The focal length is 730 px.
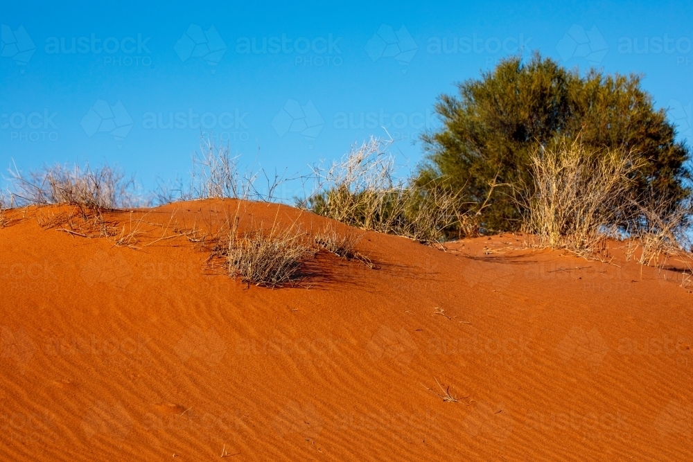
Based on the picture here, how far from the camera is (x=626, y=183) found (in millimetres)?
15531

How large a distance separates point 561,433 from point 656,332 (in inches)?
127

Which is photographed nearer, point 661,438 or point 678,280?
point 661,438

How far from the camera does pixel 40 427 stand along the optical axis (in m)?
5.02

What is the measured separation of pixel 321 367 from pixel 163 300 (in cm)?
166

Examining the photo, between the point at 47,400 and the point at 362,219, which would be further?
the point at 362,219

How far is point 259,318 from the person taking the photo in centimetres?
691

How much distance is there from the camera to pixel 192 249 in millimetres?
7699

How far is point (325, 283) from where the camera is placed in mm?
7832

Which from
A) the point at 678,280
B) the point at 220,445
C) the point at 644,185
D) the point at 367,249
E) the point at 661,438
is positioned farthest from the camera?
the point at 644,185

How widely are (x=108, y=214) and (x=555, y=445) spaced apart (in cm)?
526

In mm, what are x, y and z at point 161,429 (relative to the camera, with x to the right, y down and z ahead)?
(-1316, 1407, 5195)

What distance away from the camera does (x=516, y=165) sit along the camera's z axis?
18.1 metres

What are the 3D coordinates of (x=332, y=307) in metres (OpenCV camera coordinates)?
(-0.14, 0.77, 7.38)

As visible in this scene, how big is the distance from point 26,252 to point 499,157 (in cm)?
1317

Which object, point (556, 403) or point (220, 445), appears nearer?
point (220, 445)

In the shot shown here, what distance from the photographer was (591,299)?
30.7 feet

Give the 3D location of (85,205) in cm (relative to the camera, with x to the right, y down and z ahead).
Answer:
(-288, -28, 808)

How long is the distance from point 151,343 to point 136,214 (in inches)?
94.6

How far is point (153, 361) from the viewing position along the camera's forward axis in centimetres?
604

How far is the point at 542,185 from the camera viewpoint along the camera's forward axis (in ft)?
43.7

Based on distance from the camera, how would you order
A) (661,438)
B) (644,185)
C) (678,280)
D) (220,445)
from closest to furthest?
(220,445), (661,438), (678,280), (644,185)

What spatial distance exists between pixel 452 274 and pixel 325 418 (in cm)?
400
